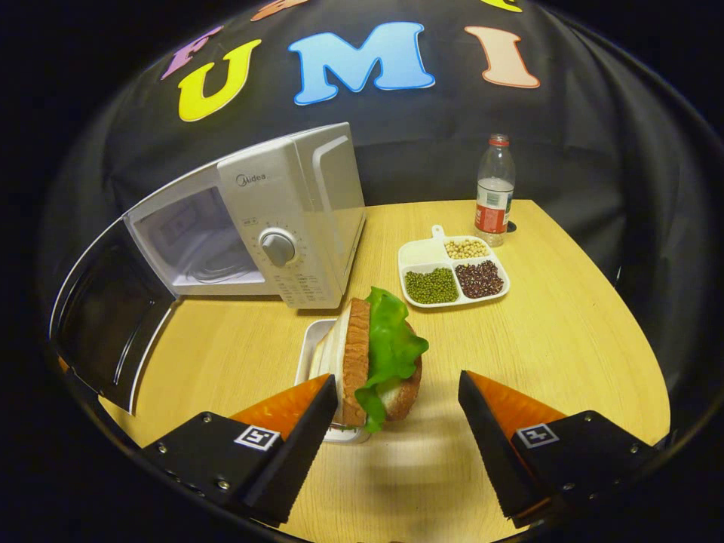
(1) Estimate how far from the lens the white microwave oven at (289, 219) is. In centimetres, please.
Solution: I'd say 22.1 centimetres.
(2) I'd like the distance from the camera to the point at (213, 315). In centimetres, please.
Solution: Close to 36.1 centimetres.
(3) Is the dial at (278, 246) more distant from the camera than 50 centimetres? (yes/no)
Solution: no
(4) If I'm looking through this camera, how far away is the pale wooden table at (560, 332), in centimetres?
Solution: The camera is 21.3 centimetres from the pale wooden table at (560, 332).
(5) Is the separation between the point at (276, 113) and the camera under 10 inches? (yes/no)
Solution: no
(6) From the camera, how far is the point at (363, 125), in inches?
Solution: Around 18.0 inches.
